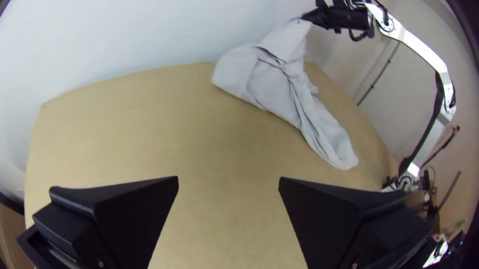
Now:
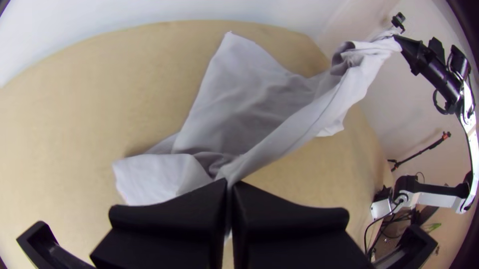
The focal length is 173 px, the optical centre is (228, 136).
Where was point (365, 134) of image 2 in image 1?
[369, 138]
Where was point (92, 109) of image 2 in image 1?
[168, 116]
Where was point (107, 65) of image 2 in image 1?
[173, 89]
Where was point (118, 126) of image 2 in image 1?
[189, 126]
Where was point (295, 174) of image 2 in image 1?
[309, 160]
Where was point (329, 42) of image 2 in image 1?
[336, 68]
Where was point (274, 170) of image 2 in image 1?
[293, 157]
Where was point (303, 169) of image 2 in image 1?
[314, 158]
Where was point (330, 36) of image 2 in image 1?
[336, 62]
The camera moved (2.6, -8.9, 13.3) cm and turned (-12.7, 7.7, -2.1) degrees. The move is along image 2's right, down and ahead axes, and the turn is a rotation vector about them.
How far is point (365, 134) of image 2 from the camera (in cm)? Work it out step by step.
In image 1: (369, 138)
Lens distortion: too large to triangulate
Depth ≈ 45.0 cm
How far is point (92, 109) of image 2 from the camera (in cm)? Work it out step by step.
In image 1: (168, 116)
Lens distortion: too large to triangulate
Depth ≈ 19.7 cm
